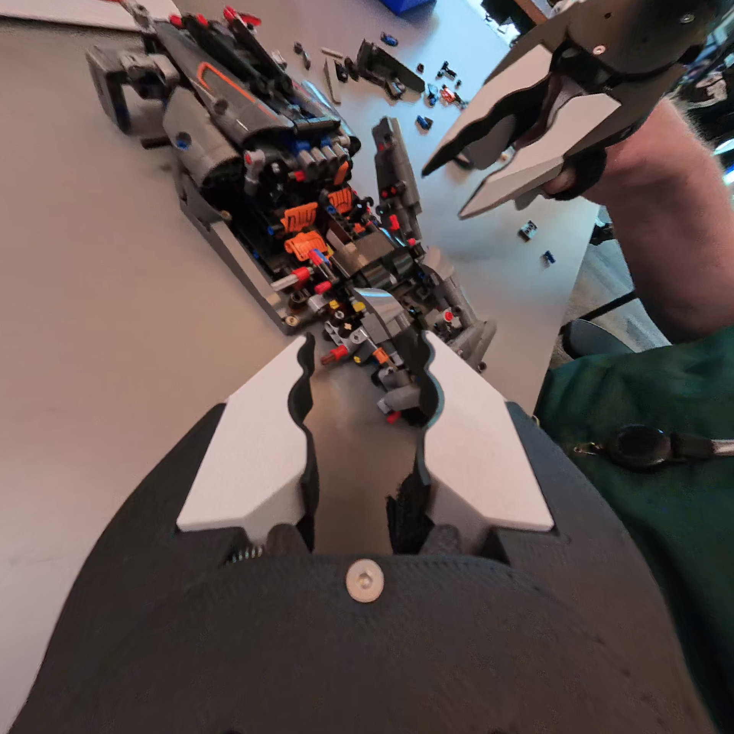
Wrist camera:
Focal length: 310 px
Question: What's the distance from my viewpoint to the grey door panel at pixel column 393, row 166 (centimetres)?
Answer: roughly 19.1 cm

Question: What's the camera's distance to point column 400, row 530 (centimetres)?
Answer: roughly 16.4 cm

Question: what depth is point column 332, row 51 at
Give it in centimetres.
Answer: roughly 32.0 cm

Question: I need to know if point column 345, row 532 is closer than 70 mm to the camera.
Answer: no

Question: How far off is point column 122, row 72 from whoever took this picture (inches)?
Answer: roughly 6.4 in

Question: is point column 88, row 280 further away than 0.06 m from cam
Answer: yes

